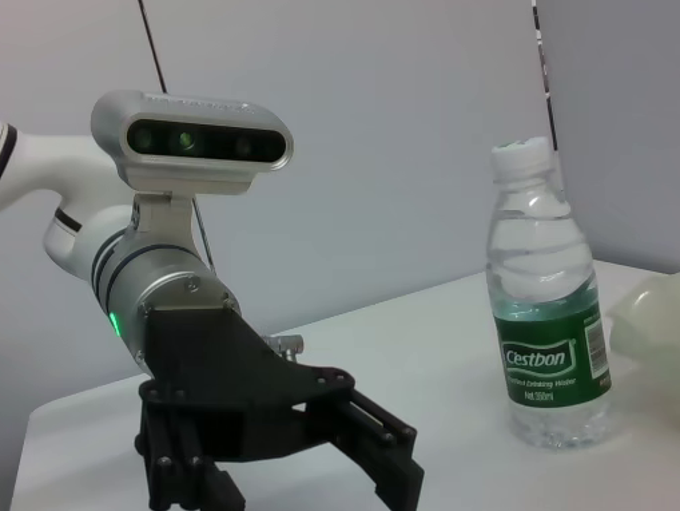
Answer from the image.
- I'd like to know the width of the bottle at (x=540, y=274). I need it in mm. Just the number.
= 57
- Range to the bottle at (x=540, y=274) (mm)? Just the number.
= 450
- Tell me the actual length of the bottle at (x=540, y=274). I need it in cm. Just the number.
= 17.7
